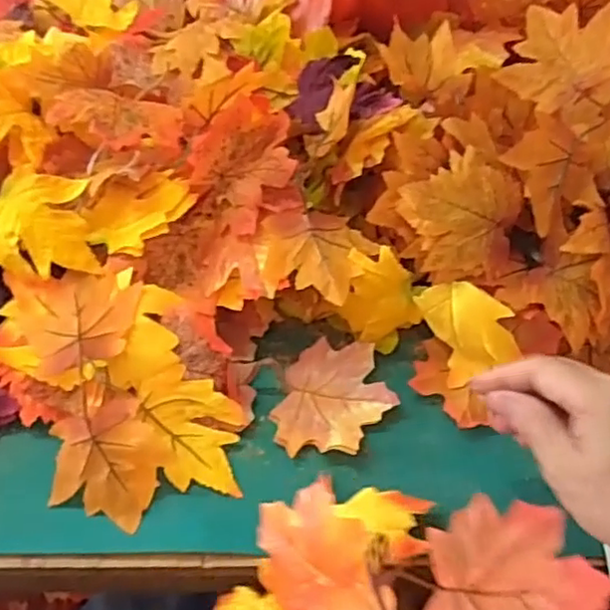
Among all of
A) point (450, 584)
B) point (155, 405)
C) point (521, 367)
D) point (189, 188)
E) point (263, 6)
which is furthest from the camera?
point (263, 6)

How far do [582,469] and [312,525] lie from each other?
0.457 feet

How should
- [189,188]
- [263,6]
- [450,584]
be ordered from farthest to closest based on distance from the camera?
[263,6]
[189,188]
[450,584]

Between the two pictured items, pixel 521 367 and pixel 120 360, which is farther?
pixel 120 360

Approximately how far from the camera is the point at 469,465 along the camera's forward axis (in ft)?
1.41

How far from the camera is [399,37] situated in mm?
496

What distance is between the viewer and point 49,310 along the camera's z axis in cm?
45.3

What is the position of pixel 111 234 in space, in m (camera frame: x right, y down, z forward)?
(-0.138, -0.051, 0.467)

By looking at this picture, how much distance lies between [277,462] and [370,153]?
0.740 ft

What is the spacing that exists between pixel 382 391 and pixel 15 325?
0.26 meters

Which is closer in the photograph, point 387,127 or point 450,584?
point 450,584

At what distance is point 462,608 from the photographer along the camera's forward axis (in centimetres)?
29.7

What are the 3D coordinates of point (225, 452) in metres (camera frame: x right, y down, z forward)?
(-0.053, 0.098, 0.434)

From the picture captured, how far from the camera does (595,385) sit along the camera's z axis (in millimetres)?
321

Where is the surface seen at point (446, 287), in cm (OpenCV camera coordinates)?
(9.4, -1.2, 43.5)

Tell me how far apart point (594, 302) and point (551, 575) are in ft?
0.65

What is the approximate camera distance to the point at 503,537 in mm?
317

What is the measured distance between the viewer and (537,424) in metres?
0.34

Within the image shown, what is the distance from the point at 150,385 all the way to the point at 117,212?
13.0 centimetres

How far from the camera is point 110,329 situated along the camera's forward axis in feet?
1.43

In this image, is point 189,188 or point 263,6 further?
point 263,6

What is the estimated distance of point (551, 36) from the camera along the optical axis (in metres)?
0.47

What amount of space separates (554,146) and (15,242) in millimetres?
375
